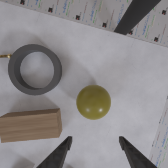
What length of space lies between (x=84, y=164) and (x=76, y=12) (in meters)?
1.158

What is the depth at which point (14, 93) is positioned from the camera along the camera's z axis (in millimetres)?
298

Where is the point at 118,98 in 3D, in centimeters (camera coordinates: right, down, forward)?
(7.5, 3.1, 28.9)

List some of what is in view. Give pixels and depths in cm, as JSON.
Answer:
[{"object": "block", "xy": [30, 125], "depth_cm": 26.8}, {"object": "bolt", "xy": [5, 56], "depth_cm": 28.4}, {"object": "ball", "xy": [93, 102], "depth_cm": 22.5}]

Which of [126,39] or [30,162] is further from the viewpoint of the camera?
[30,162]

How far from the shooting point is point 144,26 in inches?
44.78

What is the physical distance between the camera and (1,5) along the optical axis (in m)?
0.282

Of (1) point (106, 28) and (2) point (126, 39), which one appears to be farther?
(1) point (106, 28)

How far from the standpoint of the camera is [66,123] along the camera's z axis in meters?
0.300

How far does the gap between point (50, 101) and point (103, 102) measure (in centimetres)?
12.5

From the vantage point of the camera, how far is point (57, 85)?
292mm

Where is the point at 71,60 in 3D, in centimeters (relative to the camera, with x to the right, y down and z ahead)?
(-2.5, -5.0, 28.6)

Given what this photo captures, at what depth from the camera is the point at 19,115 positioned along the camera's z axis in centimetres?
27.1

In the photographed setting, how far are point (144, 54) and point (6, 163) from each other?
0.385 meters

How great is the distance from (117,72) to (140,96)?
73mm

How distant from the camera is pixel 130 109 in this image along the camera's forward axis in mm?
291

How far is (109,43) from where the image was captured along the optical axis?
10.99 inches
